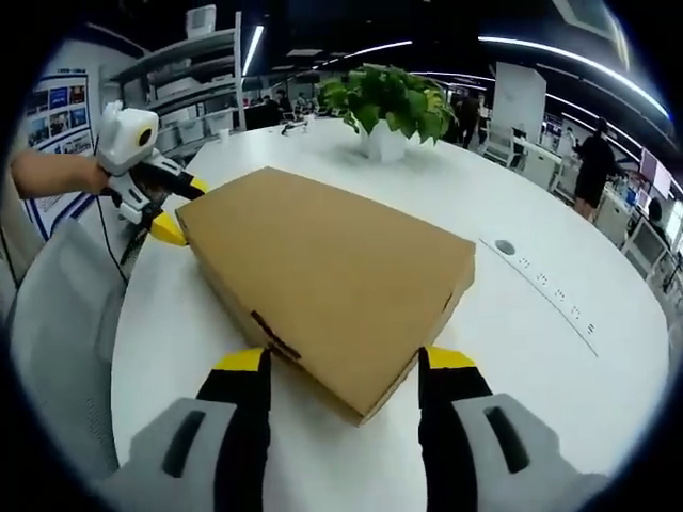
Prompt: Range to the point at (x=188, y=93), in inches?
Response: 51.6

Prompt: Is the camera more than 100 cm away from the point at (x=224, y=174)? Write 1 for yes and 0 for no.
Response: 0

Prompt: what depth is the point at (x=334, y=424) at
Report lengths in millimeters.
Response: 138

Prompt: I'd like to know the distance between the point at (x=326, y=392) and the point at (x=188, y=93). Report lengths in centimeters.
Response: 242.7

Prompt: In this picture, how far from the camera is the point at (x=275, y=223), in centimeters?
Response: 18.7

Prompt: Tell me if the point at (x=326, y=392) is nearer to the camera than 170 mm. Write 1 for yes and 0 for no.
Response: 1

